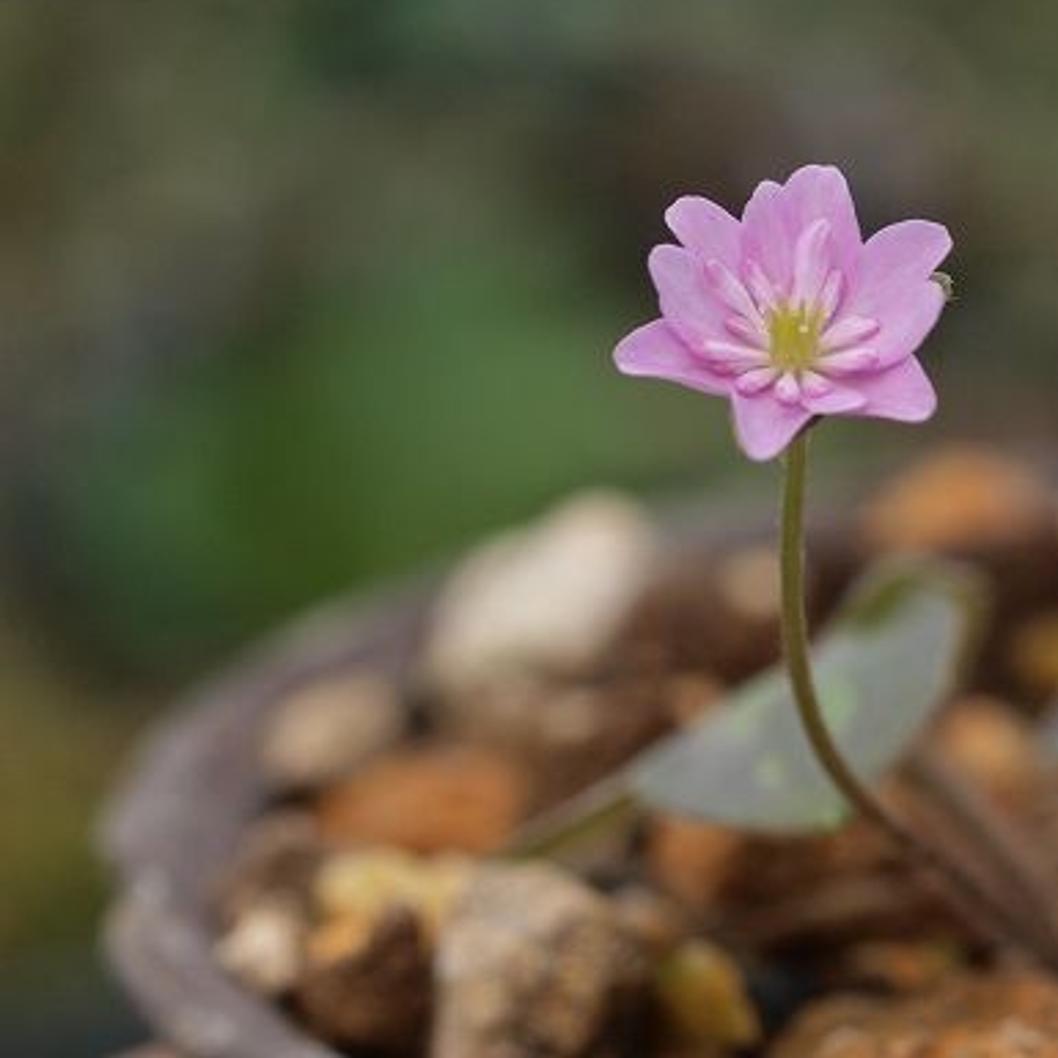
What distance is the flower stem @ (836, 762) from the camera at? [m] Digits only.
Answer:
0.231
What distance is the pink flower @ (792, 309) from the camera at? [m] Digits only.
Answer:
0.217
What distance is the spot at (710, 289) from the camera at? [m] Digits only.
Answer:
0.218
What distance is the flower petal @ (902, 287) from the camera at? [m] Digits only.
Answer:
0.217
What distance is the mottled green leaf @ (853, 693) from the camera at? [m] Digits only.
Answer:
0.251
